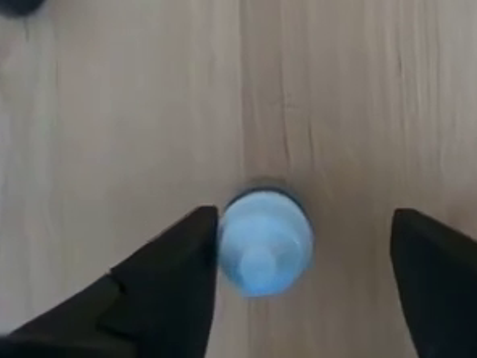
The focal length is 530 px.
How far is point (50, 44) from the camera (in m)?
0.13
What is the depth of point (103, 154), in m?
0.13
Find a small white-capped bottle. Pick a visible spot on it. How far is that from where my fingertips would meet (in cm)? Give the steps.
Where the fingertips would meet: pixel (312, 232), depth ≈ 10.9 cm
Small white-capped bottle: pixel (265, 242), depth ≈ 9.0 cm
Ahead = object depth - fingertip depth = 9.0 - 10.9 = -1.9 cm
Right of the fingertips ≈ -1.0 cm
Down from the fingertips ≈ -0.1 cm
Distance = sqrt(ahead^2 + right^2 + down^2) = sqrt((-1.9)^2 + (-1.0)^2 + (-0.1)^2) = 2.1 cm
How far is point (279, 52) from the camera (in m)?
0.13
